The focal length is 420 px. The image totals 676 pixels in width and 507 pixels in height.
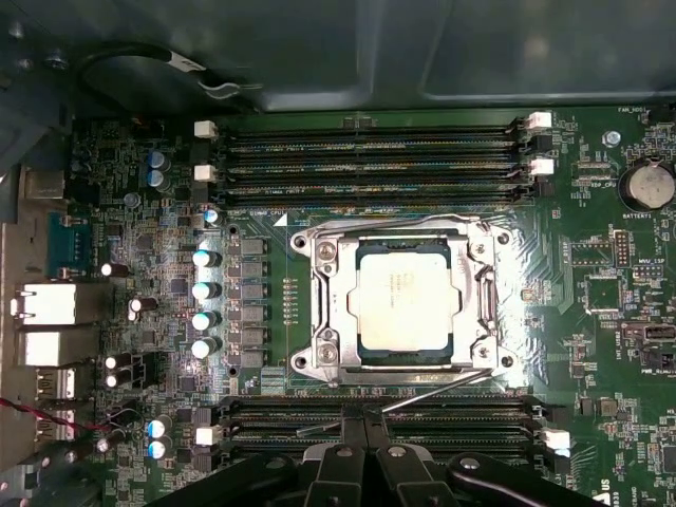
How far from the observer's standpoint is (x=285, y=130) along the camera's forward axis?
195 millimetres

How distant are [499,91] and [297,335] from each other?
0.471 feet

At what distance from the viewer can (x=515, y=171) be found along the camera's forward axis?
188 mm

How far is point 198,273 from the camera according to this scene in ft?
0.65

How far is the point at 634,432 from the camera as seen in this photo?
0.609ft

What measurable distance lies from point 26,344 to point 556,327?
229 mm

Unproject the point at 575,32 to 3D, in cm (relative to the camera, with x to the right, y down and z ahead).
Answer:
(8.2, -7.8, 14.2)

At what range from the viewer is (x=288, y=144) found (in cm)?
19.8

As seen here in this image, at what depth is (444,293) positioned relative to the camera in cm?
18.5

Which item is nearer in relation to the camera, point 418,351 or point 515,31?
point 515,31

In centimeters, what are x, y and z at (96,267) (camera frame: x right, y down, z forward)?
(-11.6, 0.5, 19.9)

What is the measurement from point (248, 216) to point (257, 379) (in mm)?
77

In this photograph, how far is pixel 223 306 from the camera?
19.6 cm

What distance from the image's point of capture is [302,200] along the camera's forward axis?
19.6cm

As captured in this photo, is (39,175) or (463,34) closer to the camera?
(463,34)

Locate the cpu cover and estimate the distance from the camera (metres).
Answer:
[477, 300], 0.186 metres

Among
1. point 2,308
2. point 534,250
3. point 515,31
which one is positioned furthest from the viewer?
point 534,250

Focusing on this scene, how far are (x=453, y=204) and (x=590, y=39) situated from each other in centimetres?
7.9
